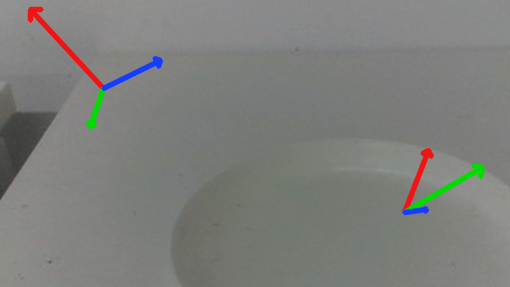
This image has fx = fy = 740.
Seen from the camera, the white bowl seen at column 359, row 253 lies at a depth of 382 millimeters.
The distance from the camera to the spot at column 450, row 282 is 358 millimeters.
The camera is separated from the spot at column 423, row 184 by 432 millimeters.
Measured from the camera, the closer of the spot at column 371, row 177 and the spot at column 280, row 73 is the spot at column 371, row 177.
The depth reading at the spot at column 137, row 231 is 410 millimeters.
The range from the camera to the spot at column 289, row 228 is 403 millimeters.
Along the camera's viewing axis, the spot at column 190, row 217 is 403 millimeters out.
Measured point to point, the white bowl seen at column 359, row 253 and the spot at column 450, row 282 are 48 millimeters apart.
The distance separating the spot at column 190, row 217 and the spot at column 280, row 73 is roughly 217 millimeters.
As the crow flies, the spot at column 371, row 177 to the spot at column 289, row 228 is 70 millimeters.
